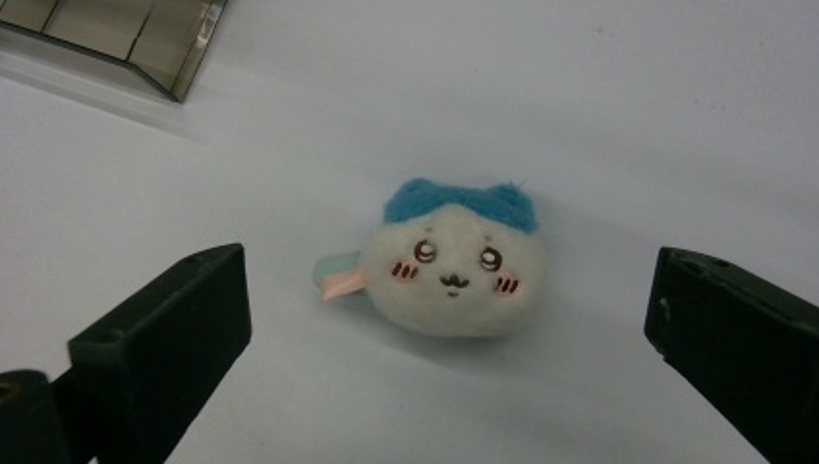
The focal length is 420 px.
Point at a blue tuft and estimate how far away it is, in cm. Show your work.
Pixel: (501, 203)
Edge pixels: (391, 199), (532, 209)
Apparent size = √((532 - 391)² + (209 - 199)²) = 141 px
Actual size ≈ 4.8 cm
Depth = focal length × actual size / apparent size = 420 × 4.8 / 141 = 14.3 cm
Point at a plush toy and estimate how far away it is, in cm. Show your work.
Pixel: (447, 269)
Edge pixels: (425, 332), (434, 184)
Apparent size = √((434 - 425)² + (332 - 184)²) = 148 px
Actual size ≈ 4.9 cm
Depth = focal length × actual size / apparent size = 420 × 4.9 / 148 = 13.9 cm
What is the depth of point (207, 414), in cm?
15.9
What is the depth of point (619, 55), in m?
0.182
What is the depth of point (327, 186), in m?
0.176
